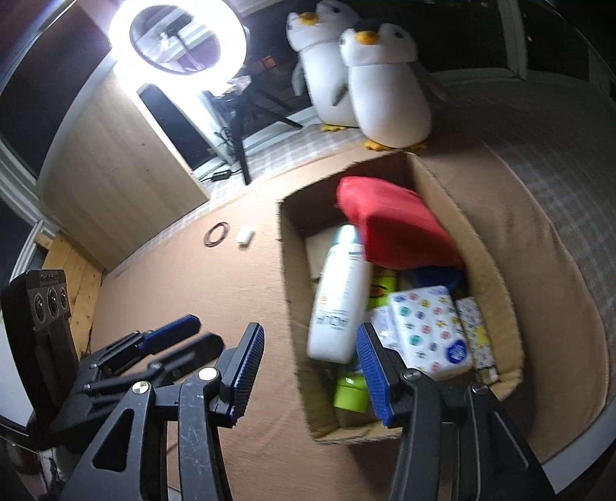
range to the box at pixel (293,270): 23.6 cm
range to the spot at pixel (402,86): 22.7 cm
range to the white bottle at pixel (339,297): 20.3 cm
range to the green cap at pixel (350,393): 17.1 cm
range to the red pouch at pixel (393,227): 18.1 cm
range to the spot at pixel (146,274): 46.9 cm
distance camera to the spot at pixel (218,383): 7.0 cm
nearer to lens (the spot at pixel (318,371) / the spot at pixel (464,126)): The spot at pixel (318,371)
